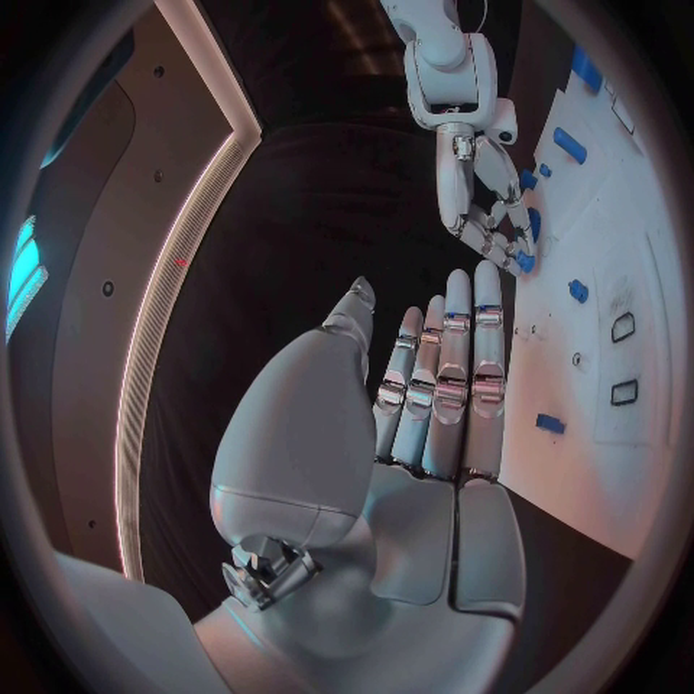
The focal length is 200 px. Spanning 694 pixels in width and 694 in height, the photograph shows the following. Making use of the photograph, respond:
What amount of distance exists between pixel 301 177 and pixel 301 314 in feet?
1.883

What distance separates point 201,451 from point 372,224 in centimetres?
96.3

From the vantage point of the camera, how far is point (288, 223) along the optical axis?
0.731 metres

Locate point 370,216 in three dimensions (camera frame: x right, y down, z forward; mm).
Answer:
(70, -381, 653)

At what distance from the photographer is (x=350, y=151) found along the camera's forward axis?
741mm

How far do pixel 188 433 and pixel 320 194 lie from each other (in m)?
0.994

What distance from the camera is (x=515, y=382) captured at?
212 millimetres

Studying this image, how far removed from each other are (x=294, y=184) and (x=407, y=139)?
54.6cm

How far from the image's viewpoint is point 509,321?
23.8cm

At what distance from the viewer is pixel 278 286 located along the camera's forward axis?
678 millimetres

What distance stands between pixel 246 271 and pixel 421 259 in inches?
26.77

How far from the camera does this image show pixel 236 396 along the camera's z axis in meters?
0.629

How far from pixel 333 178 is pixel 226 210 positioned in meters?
0.660

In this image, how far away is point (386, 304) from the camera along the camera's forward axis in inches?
23.05

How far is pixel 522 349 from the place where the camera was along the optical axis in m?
0.207

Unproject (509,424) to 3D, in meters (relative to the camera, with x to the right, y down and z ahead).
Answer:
(0.209, 0.081, 0.203)

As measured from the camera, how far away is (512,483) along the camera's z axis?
161 mm

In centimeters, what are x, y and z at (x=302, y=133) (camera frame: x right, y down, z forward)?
(-28.2, -99.5, 86.7)
